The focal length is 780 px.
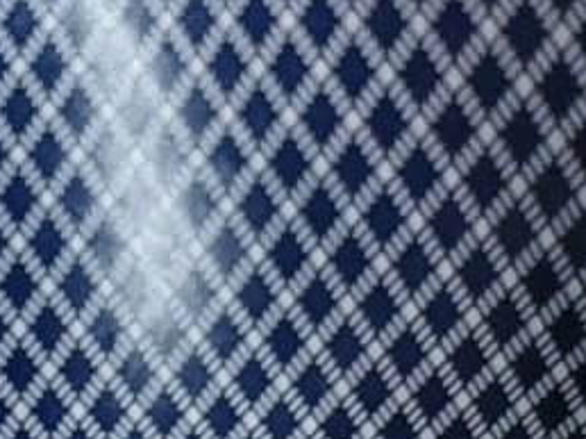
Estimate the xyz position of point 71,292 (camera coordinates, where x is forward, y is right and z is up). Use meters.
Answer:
(0.046, -0.013, -0.004)

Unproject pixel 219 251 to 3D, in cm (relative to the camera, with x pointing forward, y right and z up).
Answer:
(4.5, -0.4, -0.2)

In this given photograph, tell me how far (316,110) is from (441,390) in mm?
18

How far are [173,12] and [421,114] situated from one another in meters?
0.01

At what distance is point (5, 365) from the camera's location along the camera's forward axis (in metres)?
0.04

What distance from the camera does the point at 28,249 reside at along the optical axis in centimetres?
4.5

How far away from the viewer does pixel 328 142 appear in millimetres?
43

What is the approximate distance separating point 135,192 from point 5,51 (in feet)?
0.04

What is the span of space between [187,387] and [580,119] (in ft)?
0.09

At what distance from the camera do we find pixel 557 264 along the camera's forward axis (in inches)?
1.72

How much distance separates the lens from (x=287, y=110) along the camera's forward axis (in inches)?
1.69

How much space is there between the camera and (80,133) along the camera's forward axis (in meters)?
0.04

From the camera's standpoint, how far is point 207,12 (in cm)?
4.2

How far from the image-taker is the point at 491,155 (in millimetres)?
42

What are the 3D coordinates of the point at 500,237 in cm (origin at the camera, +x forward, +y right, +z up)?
(4.3, 1.2, -0.1)

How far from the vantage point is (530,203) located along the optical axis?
0.04 metres
